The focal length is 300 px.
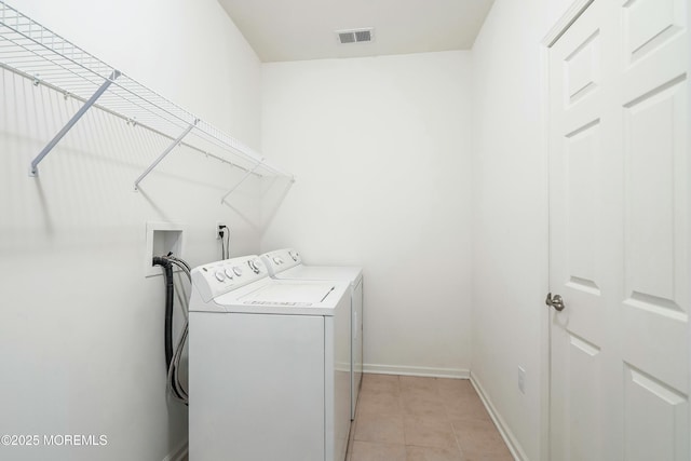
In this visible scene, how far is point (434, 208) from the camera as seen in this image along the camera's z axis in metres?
2.63

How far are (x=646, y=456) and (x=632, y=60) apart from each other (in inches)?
48.6

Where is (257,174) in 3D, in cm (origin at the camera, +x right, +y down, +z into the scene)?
(-79, -50, 269)

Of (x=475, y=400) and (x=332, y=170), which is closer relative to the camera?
(x=475, y=400)

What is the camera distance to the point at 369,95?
8.86 feet

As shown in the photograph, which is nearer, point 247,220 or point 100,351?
point 100,351

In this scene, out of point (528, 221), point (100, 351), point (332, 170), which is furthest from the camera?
point (332, 170)

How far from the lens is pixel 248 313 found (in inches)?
52.1

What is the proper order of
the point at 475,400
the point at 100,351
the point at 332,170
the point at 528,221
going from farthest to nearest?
the point at 332,170, the point at 475,400, the point at 528,221, the point at 100,351

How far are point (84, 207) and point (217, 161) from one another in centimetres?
100

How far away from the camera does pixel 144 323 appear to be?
1391 mm

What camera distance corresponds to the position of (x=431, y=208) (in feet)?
8.65

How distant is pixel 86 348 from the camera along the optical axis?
112 cm

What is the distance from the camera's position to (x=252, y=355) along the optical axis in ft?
4.32

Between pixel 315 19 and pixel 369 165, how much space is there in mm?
1173

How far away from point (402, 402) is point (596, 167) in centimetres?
193

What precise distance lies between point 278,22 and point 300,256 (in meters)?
1.87

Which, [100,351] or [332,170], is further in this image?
[332,170]

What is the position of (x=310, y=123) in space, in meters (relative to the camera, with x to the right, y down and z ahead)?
(-0.32, -0.99, 2.77)

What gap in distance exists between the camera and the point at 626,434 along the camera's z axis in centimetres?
99

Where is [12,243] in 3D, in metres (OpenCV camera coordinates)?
(-0.98, 0.04, 0.89)

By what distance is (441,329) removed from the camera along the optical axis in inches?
103

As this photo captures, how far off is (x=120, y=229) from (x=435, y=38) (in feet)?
8.44
